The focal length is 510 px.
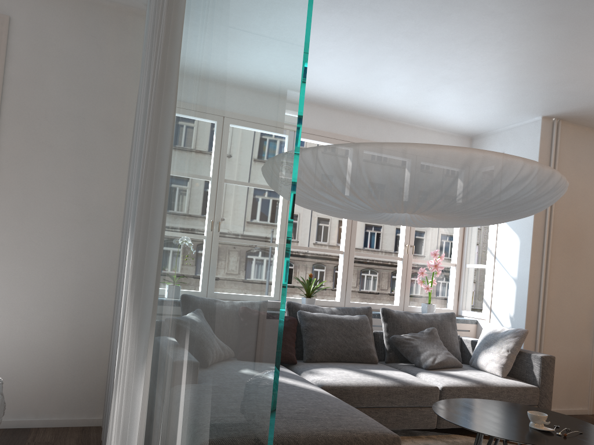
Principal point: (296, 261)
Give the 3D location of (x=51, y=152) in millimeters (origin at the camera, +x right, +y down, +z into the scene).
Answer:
(-1564, -691, 3266)

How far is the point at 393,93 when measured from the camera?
4.55 meters

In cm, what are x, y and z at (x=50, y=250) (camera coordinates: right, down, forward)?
(-157, -7, 327)

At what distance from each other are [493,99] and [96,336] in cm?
375

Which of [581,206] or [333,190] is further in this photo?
[581,206]

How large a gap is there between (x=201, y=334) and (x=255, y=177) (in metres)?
0.51

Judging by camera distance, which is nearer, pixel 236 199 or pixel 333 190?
pixel 236 199

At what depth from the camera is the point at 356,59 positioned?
12.8 ft

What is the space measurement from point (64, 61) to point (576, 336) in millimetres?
4958

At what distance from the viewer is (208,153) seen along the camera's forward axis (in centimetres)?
147

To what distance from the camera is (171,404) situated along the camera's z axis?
1660 mm

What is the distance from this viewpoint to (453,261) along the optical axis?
32.4 meters

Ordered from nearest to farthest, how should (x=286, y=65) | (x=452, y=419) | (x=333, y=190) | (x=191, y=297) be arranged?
1. (x=286, y=65)
2. (x=191, y=297)
3. (x=333, y=190)
4. (x=452, y=419)

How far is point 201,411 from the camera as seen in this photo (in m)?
1.24

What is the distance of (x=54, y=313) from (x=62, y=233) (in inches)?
20.3

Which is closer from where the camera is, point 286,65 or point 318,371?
point 286,65

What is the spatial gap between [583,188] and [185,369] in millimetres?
4791

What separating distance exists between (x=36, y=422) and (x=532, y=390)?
3579 mm

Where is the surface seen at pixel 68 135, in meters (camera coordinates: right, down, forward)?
(-1.47, -0.81, 3.30)

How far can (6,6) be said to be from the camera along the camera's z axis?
316 cm

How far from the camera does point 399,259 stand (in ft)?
17.5

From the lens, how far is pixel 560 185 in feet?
7.08

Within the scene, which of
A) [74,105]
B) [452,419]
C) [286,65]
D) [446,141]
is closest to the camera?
[286,65]
